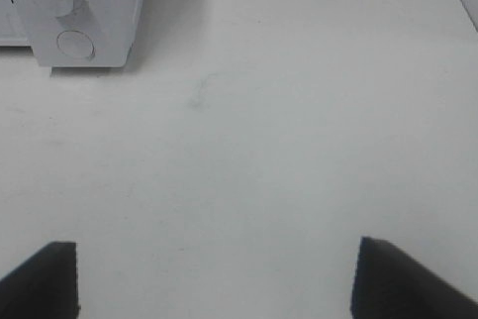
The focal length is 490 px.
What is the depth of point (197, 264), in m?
0.392
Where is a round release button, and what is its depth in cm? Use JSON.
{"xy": [75, 45], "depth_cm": 50.1}
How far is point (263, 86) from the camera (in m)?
0.526
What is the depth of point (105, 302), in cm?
37.4
